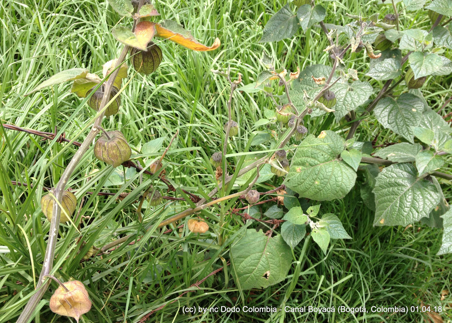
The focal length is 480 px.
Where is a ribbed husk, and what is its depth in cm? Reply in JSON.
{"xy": [112, 149], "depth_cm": 43.5}
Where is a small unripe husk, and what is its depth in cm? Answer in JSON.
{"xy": [70, 300], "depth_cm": 39.3}
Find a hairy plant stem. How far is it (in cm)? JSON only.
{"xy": [59, 194], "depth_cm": 41.4}
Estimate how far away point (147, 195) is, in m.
0.574
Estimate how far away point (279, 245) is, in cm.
62.0
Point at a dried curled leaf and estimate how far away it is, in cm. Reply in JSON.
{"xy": [182, 36], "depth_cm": 39.3}
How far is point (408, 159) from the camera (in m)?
0.640
